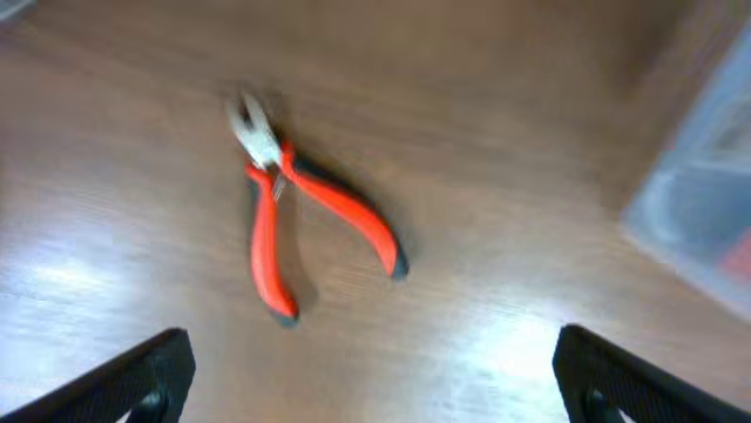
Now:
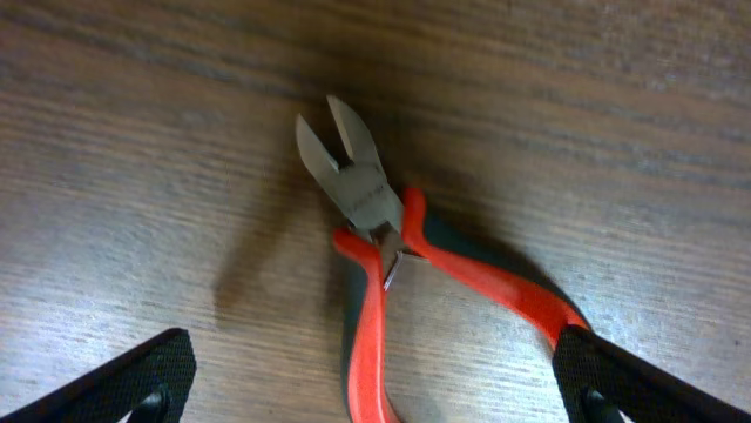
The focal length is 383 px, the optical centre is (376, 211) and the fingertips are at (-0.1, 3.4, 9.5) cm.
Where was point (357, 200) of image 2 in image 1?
[258, 148]
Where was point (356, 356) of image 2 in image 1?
[256, 239]
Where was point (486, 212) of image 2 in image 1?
[336, 163]
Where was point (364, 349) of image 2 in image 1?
[261, 234]
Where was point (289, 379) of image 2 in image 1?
[221, 261]
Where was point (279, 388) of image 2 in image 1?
[215, 265]
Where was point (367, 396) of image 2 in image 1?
[264, 265]
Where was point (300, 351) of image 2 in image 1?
[228, 242]
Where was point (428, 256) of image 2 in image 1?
[298, 183]
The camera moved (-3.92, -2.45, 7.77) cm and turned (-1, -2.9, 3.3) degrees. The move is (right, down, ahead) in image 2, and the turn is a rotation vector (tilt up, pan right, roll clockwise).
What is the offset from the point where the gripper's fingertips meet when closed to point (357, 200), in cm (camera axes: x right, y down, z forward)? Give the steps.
In image 1: (258, 148)
Lens distortion: small
Corrected for the turn = (258, 148) rotated by (1, 2.9, -3.3) degrees = (275, 148)
Disparity in x = 275 - 357 = -82 px
Pixels from centre = 275 - 376 = -101 px
Depth = (focal length × move right - pixels from centre × move ahead) / disparity = (383 × (-3.92) - (-101) × 7.77) / (-82) = (-1501.36 - (-784.77)) / (-82) = -716.59 / (-82) = 8.7 cm
Right of the camera = (x - centre x) × depth / focal length = (357 - 376) × 8.7 / 383 = -0.4 cm
Down from the camera = (y - centre y) × depth / focal length = (200 - 211) × 8.7 / 383 = -0.2 cm
Offset = (right, down, depth) - fingertips = (-0.4, -0.2, 8.7) - (-0.1, 3.4, 9.5) = (-0.3, -3.6, -0.8) cm
Between the fingers? no
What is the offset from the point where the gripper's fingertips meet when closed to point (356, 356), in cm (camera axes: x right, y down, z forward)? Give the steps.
In image 1: (256, 239)
Lens distortion: small
Corrected for the turn = (256, 239) rotated by (1, 2.9, -3.3) degrees = (279, 238)
Disparity in y = 238 - 356 = -118 px
Pixels from centre = 238 - 211 = 27 px
Depth = (focal length × move down - pixels from centre × move ahead) / disparity = (383 × (-2.45) - 27 × 7.77) / (-118) = (-938.35 - 209.79) / (-118) = -1148.14 / (-118) = 9.7 cm
Right of the camera = (x - centre x) × depth / focal length = (356 - 376) × 9.7 / 383 = -0.5 cm
Down from the camera = (y - centre y) × depth / focal length = (356 - 211) × 9.7 / 383 = 3.7 cm
Offset = (right, down, depth) - fingertips = (-0.5, 3.7, 9.7) - (-0.1, 3.4, 9.5) = (-0.4, 0.3, 0.2) cm
Between the fingers? yes
